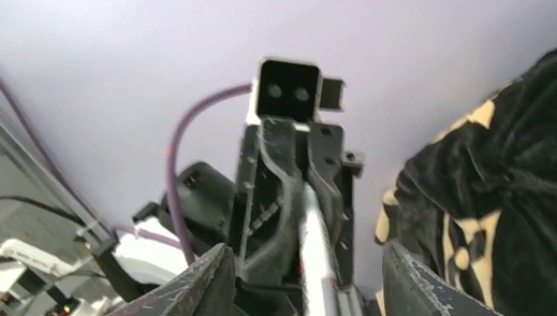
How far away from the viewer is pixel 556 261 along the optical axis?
471 millimetres

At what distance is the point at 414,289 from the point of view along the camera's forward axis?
0.098 metres

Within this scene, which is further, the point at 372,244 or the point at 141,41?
the point at 372,244

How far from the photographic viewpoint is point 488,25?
27.28 inches

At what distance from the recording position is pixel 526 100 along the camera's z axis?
0.546 metres

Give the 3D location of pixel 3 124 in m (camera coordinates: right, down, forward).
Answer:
(-0.391, -0.047, 0.703)

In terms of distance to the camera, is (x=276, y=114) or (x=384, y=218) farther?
(x=384, y=218)

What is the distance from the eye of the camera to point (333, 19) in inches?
26.95

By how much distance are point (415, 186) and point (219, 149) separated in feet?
1.007

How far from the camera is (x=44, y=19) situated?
67.5cm

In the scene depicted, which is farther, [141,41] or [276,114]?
[141,41]

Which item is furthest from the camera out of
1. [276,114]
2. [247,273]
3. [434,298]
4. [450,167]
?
[450,167]

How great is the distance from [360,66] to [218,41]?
0.212m

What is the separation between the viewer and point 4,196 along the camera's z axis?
2.400 ft

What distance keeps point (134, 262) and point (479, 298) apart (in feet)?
1.236

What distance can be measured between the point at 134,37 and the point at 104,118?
0.430 feet

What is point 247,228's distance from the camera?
0.833 feet

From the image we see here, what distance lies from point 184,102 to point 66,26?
184 millimetres

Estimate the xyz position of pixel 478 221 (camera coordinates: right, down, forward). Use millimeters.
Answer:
(230, 74, 512)

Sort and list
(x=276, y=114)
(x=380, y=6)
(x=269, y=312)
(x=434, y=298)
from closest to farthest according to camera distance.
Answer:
1. (x=434, y=298)
2. (x=276, y=114)
3. (x=269, y=312)
4. (x=380, y=6)

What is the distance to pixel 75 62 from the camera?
0.695 m

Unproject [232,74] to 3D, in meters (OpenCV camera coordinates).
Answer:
(-0.066, -0.122, 0.707)

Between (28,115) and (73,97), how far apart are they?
0.073 metres
